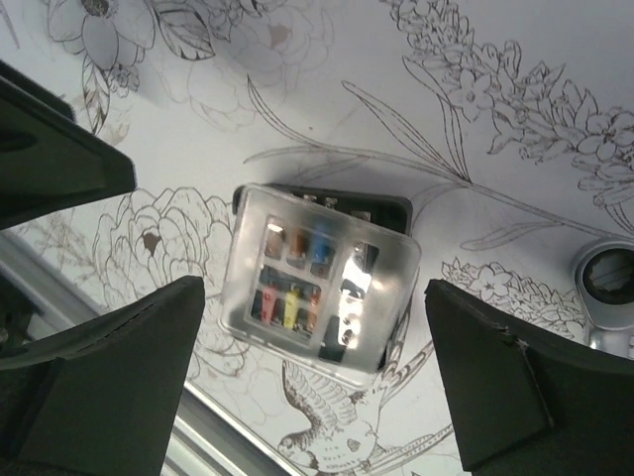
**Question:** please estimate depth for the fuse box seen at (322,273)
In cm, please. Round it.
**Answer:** 18cm.

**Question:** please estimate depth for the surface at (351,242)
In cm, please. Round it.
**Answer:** 17cm.

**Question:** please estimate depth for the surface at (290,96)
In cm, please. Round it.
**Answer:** 21cm.

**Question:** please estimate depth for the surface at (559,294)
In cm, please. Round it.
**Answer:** 19cm.

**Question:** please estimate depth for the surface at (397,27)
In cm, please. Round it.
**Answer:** 19cm.

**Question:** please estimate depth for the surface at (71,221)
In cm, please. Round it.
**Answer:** 28cm.

